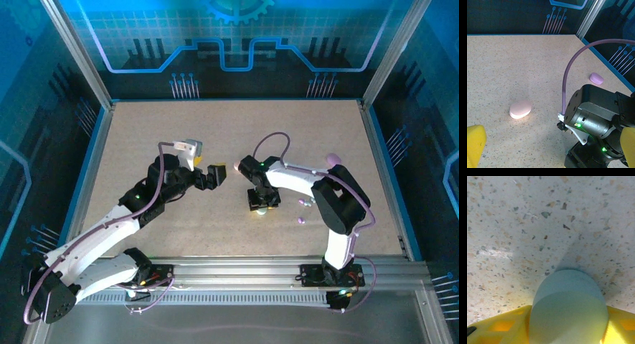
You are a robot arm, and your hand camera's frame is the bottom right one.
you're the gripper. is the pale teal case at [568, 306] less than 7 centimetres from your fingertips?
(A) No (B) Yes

(B)

